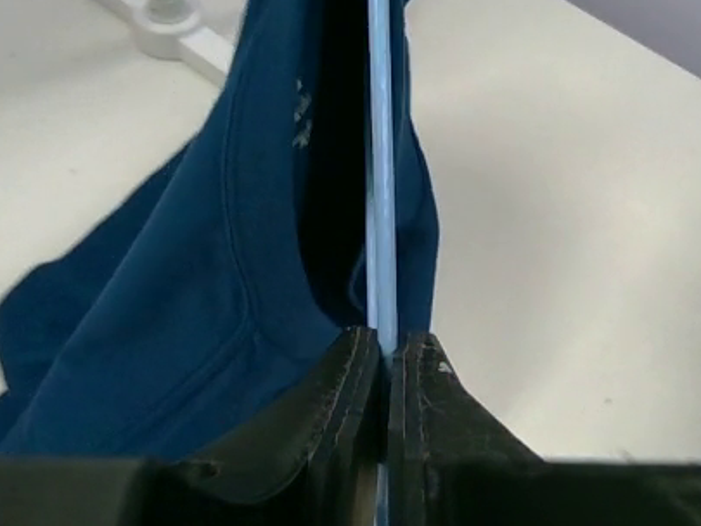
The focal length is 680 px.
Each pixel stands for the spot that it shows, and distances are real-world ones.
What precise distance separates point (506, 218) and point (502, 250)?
31 mm

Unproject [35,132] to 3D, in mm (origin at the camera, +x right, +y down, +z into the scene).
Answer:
(-228, -95, 513)

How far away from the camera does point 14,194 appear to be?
0.480m

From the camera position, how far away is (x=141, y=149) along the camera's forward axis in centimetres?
51.3

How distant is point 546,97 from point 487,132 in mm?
80

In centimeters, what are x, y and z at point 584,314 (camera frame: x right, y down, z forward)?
(16.7, 3.6, 47.0)

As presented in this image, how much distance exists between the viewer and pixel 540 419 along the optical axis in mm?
422

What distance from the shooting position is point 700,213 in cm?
53.7

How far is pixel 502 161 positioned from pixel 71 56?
1.169 ft

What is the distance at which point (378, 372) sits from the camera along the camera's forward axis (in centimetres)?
12.2

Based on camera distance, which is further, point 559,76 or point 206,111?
point 559,76

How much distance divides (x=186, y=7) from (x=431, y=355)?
20.16 inches

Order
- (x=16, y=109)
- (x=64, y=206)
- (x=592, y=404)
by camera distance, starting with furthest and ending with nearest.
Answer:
(x=16, y=109), (x=64, y=206), (x=592, y=404)

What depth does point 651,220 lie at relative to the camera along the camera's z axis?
1.726ft

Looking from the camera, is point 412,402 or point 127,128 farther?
point 127,128

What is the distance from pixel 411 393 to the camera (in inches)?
4.11

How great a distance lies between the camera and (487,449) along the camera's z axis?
8.1 cm

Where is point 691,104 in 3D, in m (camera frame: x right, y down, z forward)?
(0.324, -0.151, 0.615)

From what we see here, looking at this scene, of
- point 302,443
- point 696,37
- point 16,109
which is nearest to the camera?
point 302,443

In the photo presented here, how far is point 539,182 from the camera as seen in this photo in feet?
1.762

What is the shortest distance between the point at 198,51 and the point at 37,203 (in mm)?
174

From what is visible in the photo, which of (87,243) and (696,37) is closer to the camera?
(87,243)
